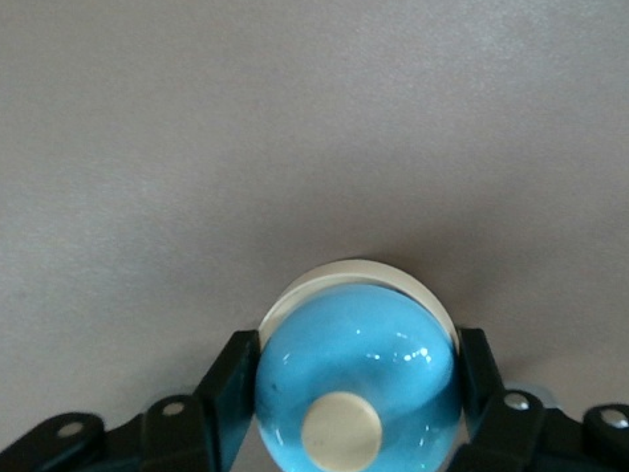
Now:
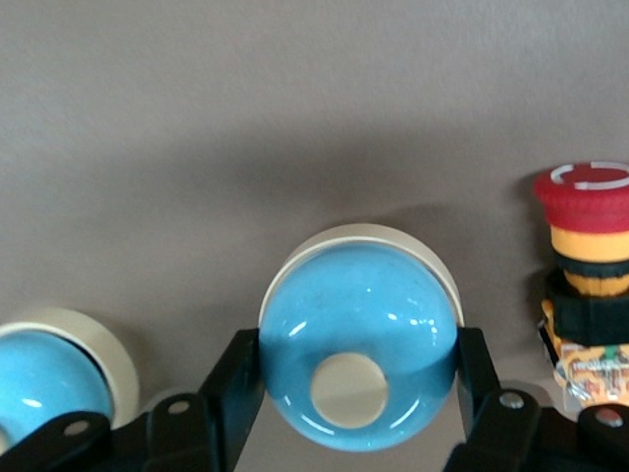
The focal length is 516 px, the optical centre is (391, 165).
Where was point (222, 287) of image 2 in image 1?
[524, 170]
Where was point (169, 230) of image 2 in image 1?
[444, 118]
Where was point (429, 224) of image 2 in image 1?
out of view
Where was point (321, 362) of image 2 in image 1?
moved
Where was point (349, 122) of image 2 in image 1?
out of view
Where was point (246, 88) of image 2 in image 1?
out of view
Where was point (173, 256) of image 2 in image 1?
[455, 150]
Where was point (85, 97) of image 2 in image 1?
out of view
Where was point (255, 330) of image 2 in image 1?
on the gripper
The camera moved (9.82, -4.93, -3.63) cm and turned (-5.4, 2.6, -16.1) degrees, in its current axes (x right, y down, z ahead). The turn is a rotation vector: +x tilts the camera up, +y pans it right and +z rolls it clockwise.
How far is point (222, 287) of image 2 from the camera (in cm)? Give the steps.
Match in image 1: (524, 170)
Lens distortion: small
Corrected for the turn = (524, 170) rotated by (5.4, -2.6, 16.1) degrees = (500, 155)
Disparity in x = 500 - 222 = 278 px
Pixels from centre = 500 - 391 = 109 px
Depth = (focal length * move right - pixels from centre * move ahead) / disparity = (516 * 9.82 - 109 * (-3.63)) / 278 = (5067.12 - (-395.67)) / 278 = 5462.79 / 278 = 19.7 cm
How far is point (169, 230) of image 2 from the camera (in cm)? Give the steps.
Match in image 1: (444, 118)
Lens distortion: small
Corrected for the turn = (444, 118) rotated by (5.4, -2.6, 16.1) degrees = (439, 83)
Disparity in x = 439 - 169 = 270 px
Pixels from centre = 439 - 391 = 48 px
Depth = (focal length * move right - pixels from centre * move ahead) / disparity = (516 * 9.82 - 48 * (-3.63)) / 270 = (5067.12 - (-174.24)) / 270 = 5241.36 / 270 = 19.4 cm
